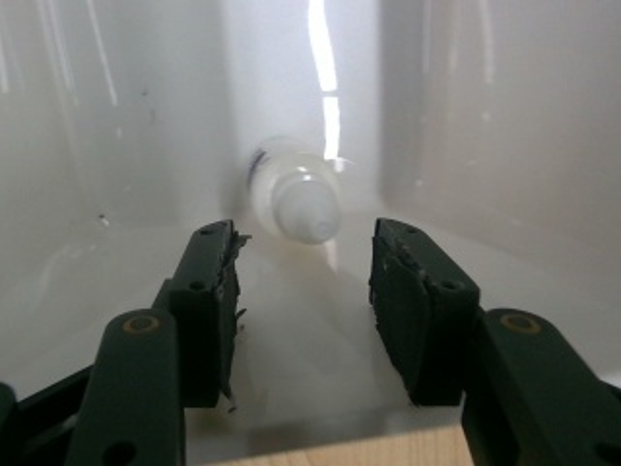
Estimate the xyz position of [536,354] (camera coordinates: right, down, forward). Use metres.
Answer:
(0.033, 0.018, 0.065)

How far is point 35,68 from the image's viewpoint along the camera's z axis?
0.497ft

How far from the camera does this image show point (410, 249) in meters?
0.090

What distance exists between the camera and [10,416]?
0.171 ft

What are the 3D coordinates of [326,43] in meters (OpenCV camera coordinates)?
(0.006, -0.078, 0.174)

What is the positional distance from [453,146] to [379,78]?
4.5cm

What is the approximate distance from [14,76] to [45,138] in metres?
0.025

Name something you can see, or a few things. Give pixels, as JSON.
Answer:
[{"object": "small white bottle", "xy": [295, 199]}]

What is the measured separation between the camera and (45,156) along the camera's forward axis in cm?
16.2

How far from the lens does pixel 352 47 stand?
17.6 cm

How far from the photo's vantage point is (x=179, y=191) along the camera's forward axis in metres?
0.179

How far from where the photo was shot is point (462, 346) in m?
0.078

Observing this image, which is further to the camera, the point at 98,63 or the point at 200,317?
the point at 98,63

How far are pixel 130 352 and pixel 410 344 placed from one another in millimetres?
52

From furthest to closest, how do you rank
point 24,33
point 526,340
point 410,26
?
point 410,26, point 24,33, point 526,340

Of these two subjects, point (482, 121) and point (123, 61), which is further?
point (482, 121)

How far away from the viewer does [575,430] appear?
0.171 ft
